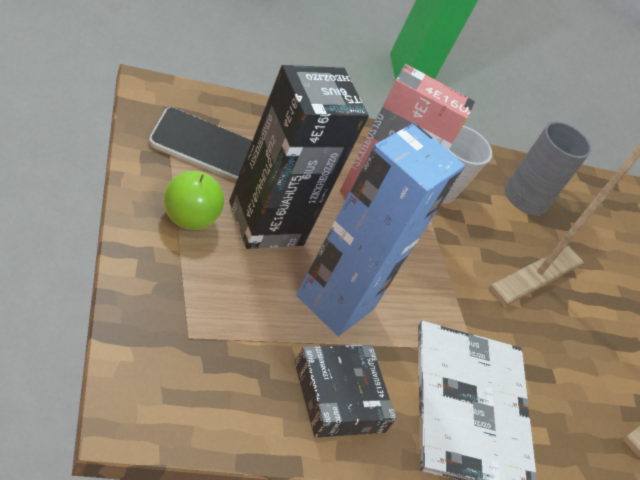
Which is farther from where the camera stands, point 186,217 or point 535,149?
point 535,149

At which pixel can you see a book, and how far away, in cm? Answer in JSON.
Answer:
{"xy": [472, 407], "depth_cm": 94.2}

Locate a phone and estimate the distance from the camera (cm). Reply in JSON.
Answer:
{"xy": [200, 143], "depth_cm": 106.5}

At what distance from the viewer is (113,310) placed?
2.898ft

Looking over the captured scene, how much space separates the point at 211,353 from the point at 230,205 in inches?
8.03

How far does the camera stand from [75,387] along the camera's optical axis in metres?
1.795

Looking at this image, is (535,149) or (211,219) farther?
(535,149)

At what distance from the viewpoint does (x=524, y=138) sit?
290.0cm

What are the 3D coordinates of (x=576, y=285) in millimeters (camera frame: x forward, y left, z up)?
(1142, -325, -58)

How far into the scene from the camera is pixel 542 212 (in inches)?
47.59

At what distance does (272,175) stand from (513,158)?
48.2 cm

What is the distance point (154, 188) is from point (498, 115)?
2.104 metres

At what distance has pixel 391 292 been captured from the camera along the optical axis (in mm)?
1023

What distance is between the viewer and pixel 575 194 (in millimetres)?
1269

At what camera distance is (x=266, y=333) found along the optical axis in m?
0.926

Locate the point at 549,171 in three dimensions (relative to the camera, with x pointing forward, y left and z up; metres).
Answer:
(1.150, -0.293, 0.087)

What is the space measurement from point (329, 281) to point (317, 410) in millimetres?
138

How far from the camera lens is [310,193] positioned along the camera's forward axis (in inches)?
37.42

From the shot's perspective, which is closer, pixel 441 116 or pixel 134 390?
pixel 134 390
